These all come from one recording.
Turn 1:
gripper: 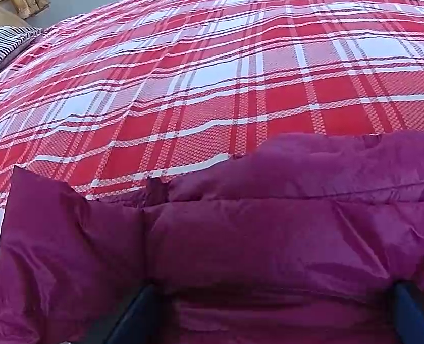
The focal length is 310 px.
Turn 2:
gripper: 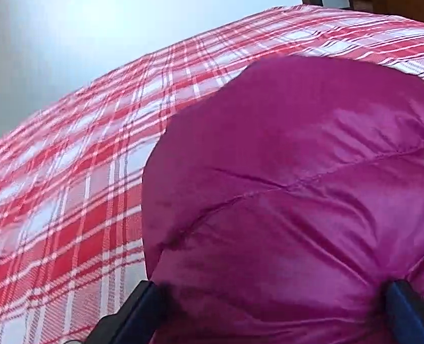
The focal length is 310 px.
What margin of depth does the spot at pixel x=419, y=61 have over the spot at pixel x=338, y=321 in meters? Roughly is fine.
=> 0.24 metres.
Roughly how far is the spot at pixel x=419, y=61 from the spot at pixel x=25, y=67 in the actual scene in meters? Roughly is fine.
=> 2.24 metres.
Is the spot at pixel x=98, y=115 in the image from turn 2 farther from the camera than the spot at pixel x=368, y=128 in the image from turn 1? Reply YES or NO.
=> YES.
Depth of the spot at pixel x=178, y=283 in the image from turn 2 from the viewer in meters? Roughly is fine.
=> 0.12 metres.
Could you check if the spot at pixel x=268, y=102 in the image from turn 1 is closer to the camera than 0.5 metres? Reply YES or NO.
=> YES.
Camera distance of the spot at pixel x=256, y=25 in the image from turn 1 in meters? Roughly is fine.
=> 0.36 metres.
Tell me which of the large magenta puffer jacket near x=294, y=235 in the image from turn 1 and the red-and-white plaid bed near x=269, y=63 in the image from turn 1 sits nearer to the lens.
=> The large magenta puffer jacket.
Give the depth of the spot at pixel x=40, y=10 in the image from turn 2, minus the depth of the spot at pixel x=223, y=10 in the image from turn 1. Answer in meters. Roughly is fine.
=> 1.19 metres.
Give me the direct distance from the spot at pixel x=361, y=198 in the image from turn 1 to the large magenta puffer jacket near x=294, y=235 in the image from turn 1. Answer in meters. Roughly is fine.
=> 0.03 metres.
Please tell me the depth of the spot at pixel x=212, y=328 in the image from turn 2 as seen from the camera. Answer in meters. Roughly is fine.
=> 0.10 metres.
